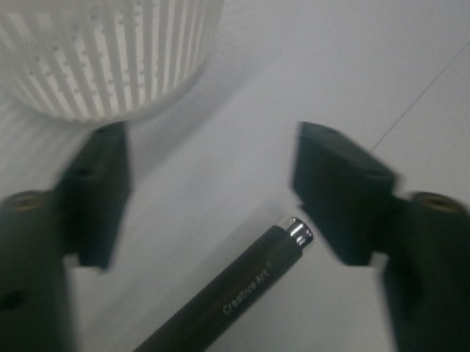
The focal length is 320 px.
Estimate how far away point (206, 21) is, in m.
0.14
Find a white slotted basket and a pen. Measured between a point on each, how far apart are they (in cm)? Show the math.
White slotted basket: at (96, 59), depth: about 11.2 cm
Pen: at (215, 308), depth: about 12.9 cm
Difference in the image plane: about 10.5 cm
Depth difference = 12.9 - 11.2 = 1.7 cm
Straight-line distance = sqrt(difference in the image plane^2 + depth difference^2) = sqrt(10.5^2 + 1.7^2) = 10.6 cm
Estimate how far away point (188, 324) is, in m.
0.13
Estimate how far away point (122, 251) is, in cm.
14.9
